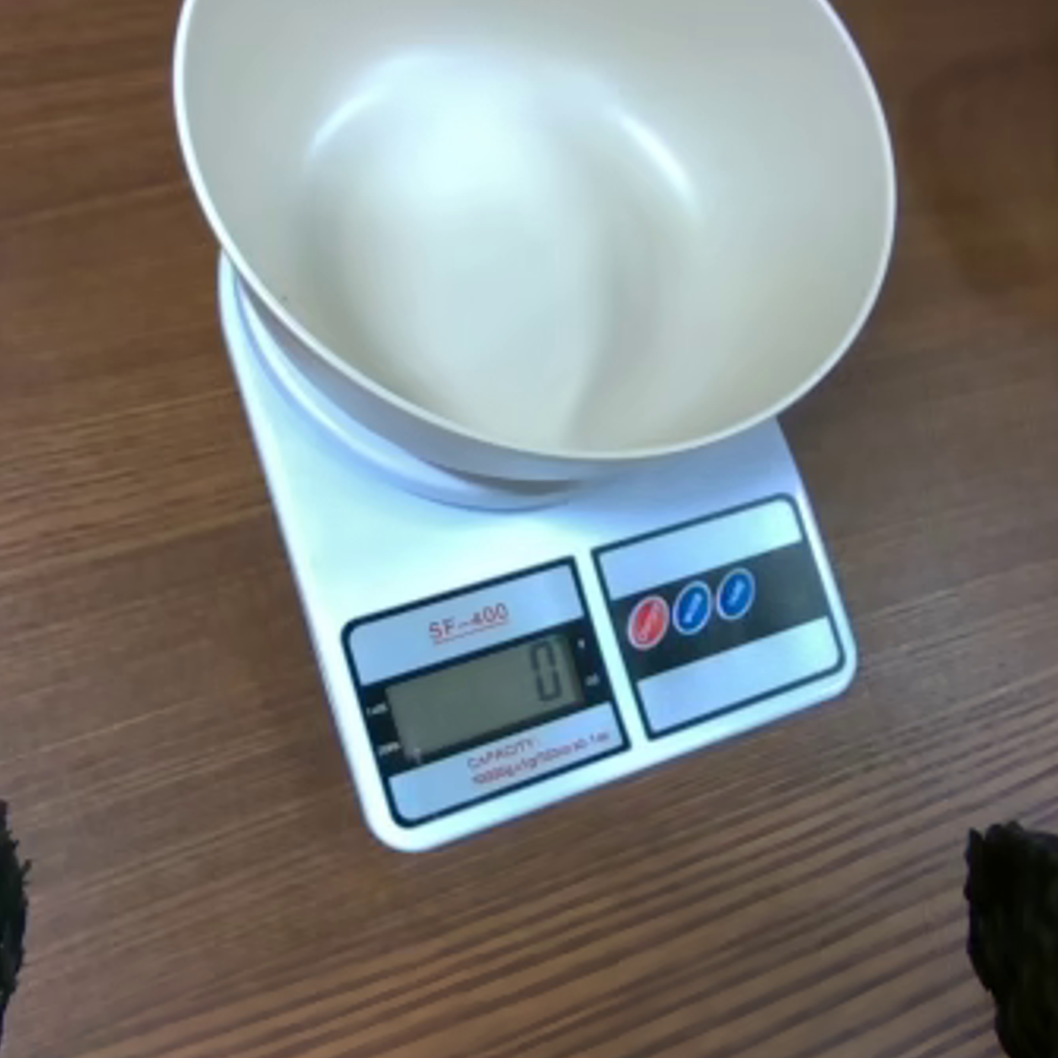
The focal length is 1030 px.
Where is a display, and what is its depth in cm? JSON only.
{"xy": [500, 690], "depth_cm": 27.4}
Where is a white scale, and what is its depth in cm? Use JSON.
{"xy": [563, 639], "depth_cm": 28.1}
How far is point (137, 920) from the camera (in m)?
0.254
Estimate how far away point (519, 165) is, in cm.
29.3
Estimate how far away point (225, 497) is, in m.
0.289
